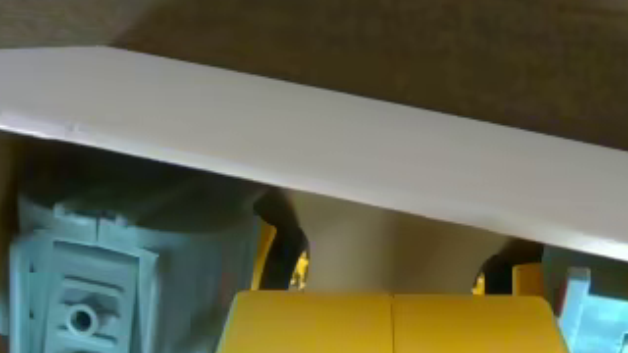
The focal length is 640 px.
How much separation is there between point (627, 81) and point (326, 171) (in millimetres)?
121

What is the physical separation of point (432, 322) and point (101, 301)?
2.78 inches

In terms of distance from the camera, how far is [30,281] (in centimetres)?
13.1

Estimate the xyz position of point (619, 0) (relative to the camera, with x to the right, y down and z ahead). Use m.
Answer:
(0.081, -0.046, 0.164)

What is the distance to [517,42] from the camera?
171 mm

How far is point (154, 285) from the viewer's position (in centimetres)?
12.7

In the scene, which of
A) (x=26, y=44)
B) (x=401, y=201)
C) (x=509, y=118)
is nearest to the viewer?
(x=401, y=201)

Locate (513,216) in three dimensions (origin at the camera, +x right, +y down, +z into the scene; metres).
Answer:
(0.025, 0.005, 0.077)

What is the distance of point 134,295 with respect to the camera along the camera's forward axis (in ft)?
0.418

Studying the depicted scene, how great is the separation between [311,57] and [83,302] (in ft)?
0.298

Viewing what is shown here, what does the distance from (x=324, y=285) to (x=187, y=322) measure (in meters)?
0.067

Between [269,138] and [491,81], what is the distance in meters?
0.096

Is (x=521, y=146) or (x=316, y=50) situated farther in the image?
(x=316, y=50)

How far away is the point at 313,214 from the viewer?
7.48 inches

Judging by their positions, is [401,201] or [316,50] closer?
[401,201]

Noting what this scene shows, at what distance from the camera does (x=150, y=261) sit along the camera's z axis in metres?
0.126

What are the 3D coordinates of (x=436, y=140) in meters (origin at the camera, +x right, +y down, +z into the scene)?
(0.025, -0.007, 0.126)

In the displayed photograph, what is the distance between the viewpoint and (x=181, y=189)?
14.1 centimetres

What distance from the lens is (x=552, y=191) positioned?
9.7 centimetres

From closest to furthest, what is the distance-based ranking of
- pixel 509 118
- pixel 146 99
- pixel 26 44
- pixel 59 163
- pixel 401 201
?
1. pixel 401 201
2. pixel 146 99
3. pixel 59 163
4. pixel 509 118
5. pixel 26 44

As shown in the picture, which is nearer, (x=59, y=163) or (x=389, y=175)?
(x=389, y=175)

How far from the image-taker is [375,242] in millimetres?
188
